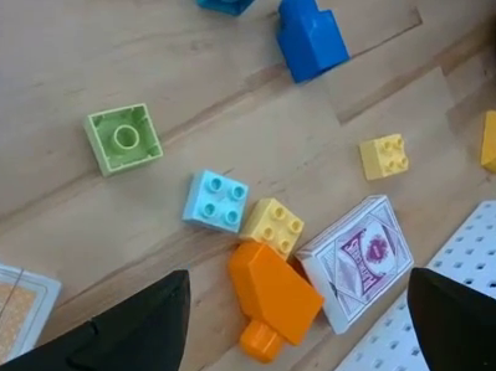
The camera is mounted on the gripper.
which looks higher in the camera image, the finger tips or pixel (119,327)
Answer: The finger tips.
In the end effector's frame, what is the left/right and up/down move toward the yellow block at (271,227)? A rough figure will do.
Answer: Left: 1 cm; down: 4 cm.
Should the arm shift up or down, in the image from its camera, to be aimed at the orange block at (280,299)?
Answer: Down.
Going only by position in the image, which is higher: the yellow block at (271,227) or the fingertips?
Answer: The yellow block at (271,227).
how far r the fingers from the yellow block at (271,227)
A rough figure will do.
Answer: 15 cm.
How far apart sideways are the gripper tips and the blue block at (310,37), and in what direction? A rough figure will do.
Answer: Right: 2 cm.
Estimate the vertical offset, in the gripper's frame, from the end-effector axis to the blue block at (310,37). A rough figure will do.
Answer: Up: 8 cm.
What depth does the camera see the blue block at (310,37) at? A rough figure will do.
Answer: 28 cm.
